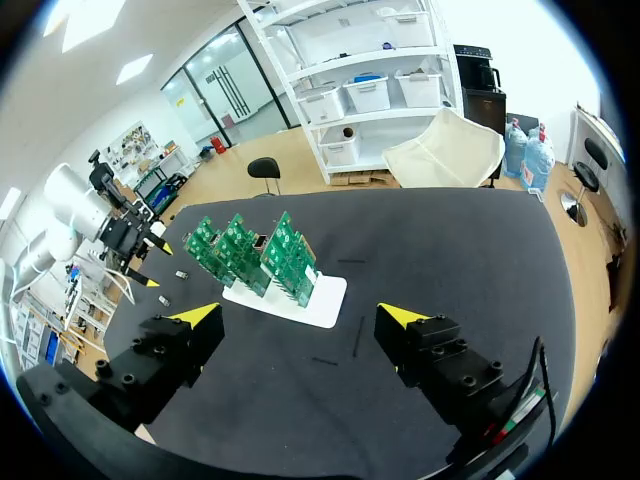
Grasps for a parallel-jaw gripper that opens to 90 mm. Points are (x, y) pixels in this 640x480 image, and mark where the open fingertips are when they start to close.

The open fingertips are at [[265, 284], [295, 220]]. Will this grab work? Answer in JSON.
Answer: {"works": true}

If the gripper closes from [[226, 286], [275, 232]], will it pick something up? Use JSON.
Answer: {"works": false, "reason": "misses"}

